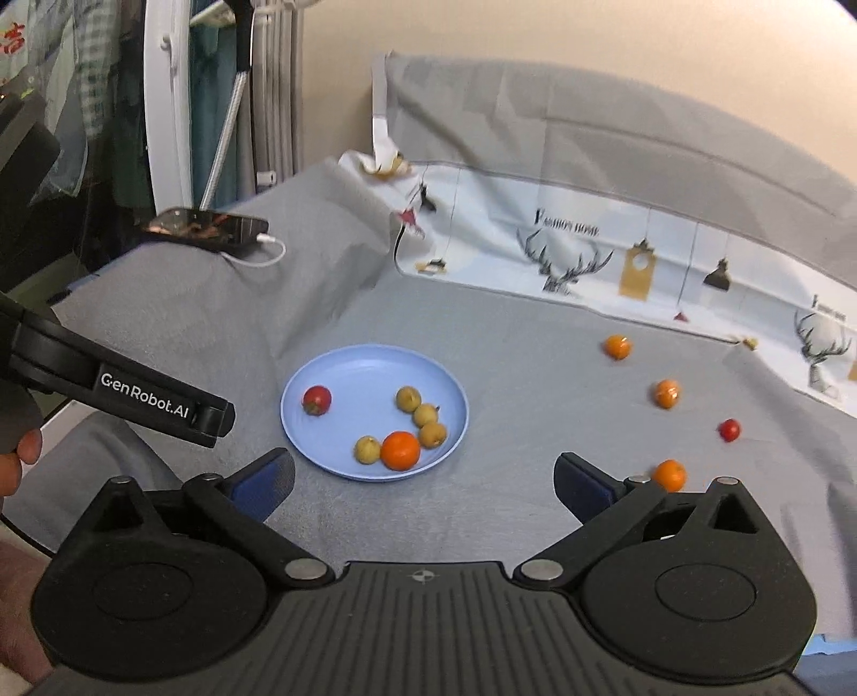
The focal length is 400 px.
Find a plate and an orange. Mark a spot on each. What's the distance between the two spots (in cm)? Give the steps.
Plate: pixel (364, 378), depth ~ 47.1 cm
Orange: pixel (400, 450), depth ~ 36.8 cm
Difference across the image ~ 8.0 cm
Depth difference = 47.1 - 36.8 = 10.3 cm
Total distance = sqrt(difference across the image**2 + depth difference**2) = sqrt(8.0**2 + 10.3**2) = 13.0 cm
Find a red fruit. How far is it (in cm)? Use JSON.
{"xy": [316, 400], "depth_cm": 41.2}
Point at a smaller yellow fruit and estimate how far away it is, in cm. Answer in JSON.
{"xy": [433, 433], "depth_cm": 39.5}
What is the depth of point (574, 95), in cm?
59.0
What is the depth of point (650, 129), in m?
0.558
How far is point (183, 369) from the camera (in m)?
0.327
